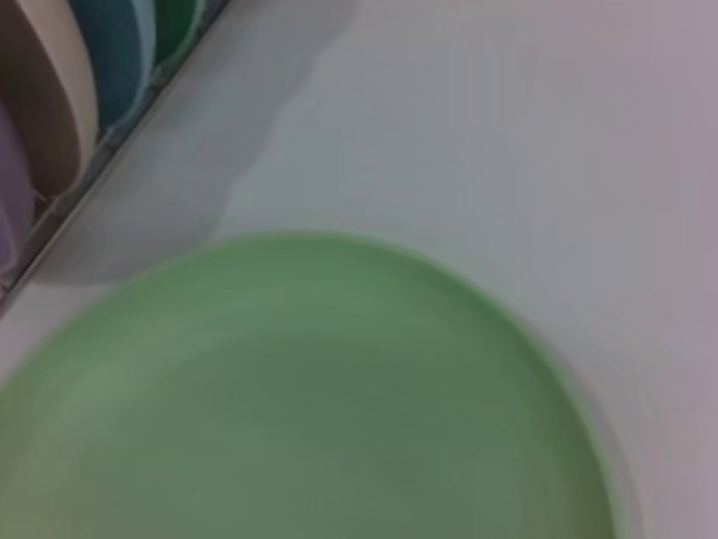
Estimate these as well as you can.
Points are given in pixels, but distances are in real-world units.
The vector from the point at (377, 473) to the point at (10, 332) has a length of 16.4 centimetres.
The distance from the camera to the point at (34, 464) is 28.9 centimetres.
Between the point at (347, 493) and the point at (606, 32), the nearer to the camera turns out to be the point at (347, 493).
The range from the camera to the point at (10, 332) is 32.3 centimetres.
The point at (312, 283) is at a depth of 29.1 centimetres.
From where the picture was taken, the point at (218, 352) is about 29.6 centimetres away.
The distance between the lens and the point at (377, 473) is 27.8 centimetres.
